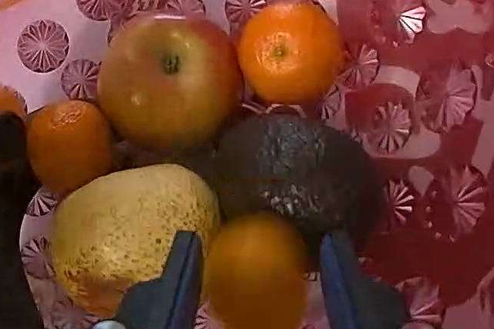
**Question:** Before I pick it up, is the apple wider than 0.14m?
**Answer:** Nope

**Question:** If you stretched a string from the apple at (167, 77) straight to the tangerine at (290, 49), how long would it be?
**Answer:** Straight line: 0.052m.

**Question:** Where along the depth axis is the apple, counting from the camera?
**Answer:** 0.190m or so.

